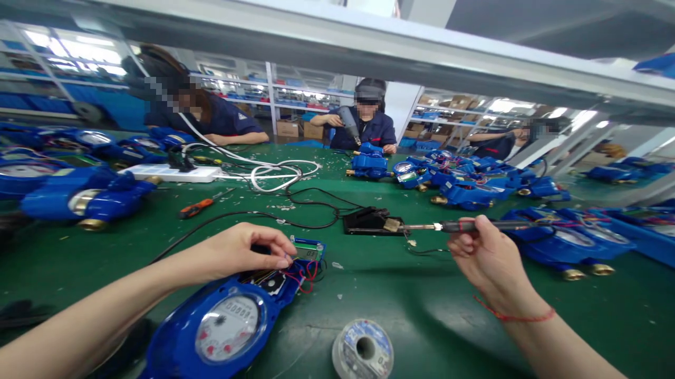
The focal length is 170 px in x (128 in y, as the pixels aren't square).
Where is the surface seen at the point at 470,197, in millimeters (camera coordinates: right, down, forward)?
(388, 23, 506)

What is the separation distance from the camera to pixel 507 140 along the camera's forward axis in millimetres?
1436

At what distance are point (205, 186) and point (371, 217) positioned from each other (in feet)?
1.661

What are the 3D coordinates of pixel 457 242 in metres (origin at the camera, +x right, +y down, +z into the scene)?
(0.164, 0.097, 0.236)

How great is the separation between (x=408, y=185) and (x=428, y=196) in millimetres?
96

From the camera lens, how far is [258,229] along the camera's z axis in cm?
19.7

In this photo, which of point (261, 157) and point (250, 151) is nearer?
point (261, 157)

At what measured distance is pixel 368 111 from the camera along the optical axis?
1072 millimetres

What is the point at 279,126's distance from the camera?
402.4cm

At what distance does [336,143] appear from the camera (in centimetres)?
135.8

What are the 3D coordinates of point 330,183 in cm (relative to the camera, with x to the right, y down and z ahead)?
(-3.9, -3.9, 62.3)

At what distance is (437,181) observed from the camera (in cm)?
63.1

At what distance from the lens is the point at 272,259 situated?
19.7cm

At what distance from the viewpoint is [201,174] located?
52.5 centimetres

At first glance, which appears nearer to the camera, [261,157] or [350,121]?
[261,157]

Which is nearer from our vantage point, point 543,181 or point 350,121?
point 543,181

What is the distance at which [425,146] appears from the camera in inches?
185.47

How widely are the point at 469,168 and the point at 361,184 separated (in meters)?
0.501

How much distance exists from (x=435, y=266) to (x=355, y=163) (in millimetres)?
493

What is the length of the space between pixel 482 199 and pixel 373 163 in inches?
15.33

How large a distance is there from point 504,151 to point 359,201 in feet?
5.373
